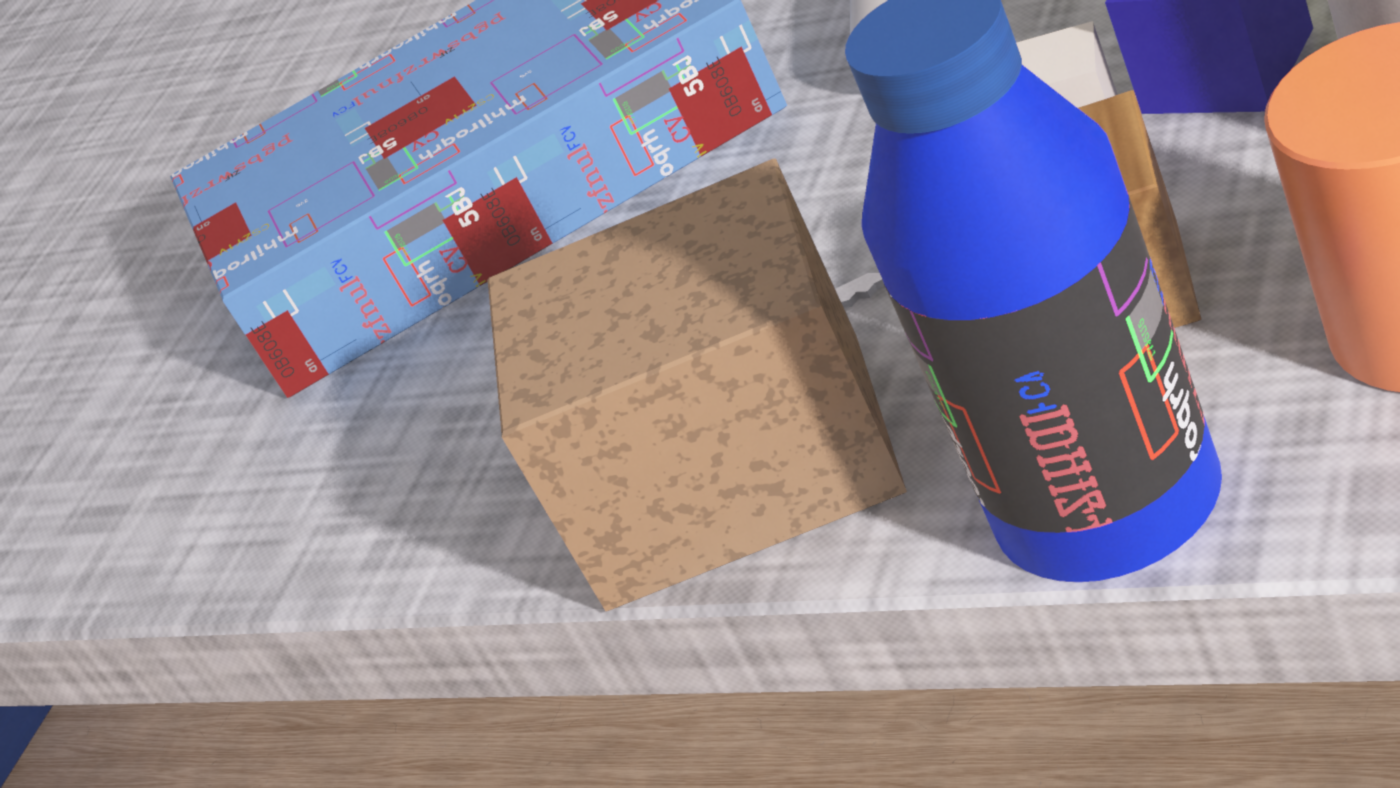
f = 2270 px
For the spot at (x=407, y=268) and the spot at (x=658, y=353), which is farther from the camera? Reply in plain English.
Of the pair the spot at (x=407, y=268) and the spot at (x=658, y=353), the one farther out is the spot at (x=407, y=268).

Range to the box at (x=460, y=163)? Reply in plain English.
The image puts the box at (x=460, y=163) at a depth of 0.629 meters.

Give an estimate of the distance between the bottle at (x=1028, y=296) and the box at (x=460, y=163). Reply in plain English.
As the crow flies, the bottle at (x=1028, y=296) to the box at (x=460, y=163) is 0.247 meters.

